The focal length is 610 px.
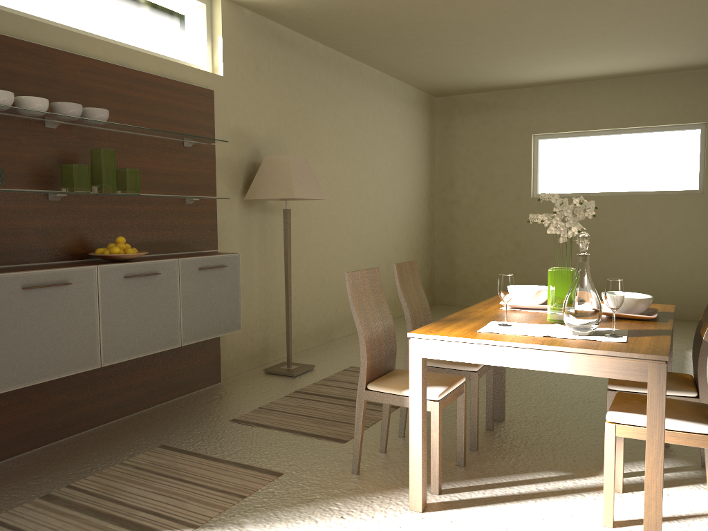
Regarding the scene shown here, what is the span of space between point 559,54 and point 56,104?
203 inches

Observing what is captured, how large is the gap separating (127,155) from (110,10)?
96 centimetres

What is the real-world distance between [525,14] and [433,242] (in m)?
4.10

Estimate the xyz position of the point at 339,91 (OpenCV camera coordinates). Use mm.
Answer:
(-154, -1807, 6372)

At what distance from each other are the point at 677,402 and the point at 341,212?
14.1 feet

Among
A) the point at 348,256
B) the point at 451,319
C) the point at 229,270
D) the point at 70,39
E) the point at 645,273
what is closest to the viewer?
the point at 451,319

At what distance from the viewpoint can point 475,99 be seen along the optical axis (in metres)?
8.53

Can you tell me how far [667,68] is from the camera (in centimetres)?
718

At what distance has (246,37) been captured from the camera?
5023 mm

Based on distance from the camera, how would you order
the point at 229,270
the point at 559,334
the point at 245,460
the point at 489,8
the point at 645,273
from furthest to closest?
1. the point at 645,273
2. the point at 489,8
3. the point at 229,270
4. the point at 245,460
5. the point at 559,334

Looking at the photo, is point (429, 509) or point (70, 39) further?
point (70, 39)

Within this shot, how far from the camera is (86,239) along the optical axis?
12.1 ft

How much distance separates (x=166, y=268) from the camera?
381 centimetres

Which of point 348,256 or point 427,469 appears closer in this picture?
point 427,469

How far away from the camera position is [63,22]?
3.69 metres

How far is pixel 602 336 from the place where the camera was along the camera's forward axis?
2511 millimetres

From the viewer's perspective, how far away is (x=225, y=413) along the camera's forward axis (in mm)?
4052

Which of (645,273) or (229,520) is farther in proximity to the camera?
(645,273)

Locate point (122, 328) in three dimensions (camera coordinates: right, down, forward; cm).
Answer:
(-133, 36, 352)

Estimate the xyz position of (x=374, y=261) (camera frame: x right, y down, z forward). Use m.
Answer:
(0.24, -0.04, 7.21)

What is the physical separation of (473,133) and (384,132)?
1.82 metres

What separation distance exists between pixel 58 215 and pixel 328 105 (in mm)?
3303

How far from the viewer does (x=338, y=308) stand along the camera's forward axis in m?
6.50
